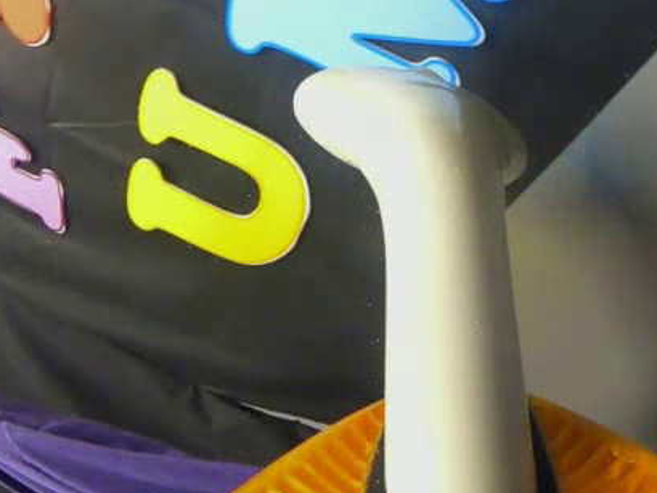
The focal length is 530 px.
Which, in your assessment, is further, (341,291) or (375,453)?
(341,291)

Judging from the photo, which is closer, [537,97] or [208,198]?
[537,97]

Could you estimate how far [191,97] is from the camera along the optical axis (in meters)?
0.652

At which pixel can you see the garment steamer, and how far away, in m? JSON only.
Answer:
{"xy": [444, 331], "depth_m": 0.115}

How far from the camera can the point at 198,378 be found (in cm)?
116.1

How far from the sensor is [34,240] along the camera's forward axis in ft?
3.342

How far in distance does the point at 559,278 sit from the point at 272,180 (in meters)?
0.498

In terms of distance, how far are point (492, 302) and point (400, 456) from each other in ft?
0.153

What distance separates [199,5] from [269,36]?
0.331ft

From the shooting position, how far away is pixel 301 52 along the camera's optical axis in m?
0.554

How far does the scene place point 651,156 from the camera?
0.225 m

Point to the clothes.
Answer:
[58, 453]

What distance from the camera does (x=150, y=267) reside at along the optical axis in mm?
957

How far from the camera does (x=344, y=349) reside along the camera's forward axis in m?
0.958

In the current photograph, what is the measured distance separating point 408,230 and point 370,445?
0.205 feet

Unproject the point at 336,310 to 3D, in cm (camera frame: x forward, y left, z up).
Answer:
(87.7, -1.0, -12.3)

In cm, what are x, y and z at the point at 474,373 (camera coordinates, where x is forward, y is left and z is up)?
(10.9, -3.0, -3.3)

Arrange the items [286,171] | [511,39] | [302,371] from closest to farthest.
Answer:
[511,39]
[286,171]
[302,371]

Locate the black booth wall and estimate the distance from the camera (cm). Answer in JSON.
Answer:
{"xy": [187, 331], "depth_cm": 107.1}

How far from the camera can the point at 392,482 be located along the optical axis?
0.338 ft
